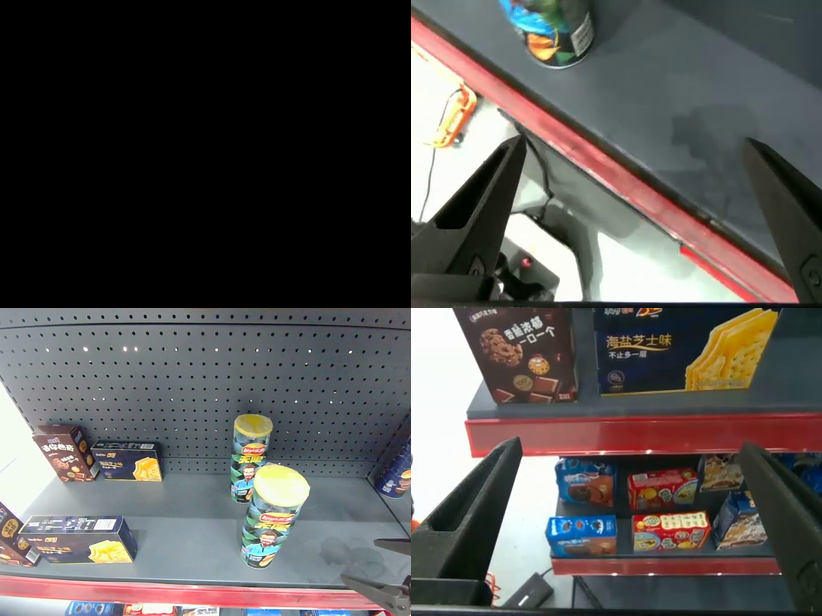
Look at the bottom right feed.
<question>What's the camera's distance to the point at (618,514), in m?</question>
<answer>0.641 meters</answer>
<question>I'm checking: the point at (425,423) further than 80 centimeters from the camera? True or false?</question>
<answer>True</answer>
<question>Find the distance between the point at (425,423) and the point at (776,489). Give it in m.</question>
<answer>1.911 meters</answer>
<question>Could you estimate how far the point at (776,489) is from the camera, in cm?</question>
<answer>10.0 centimeters</answer>
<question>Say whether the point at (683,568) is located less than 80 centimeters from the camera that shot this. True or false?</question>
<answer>True</answer>
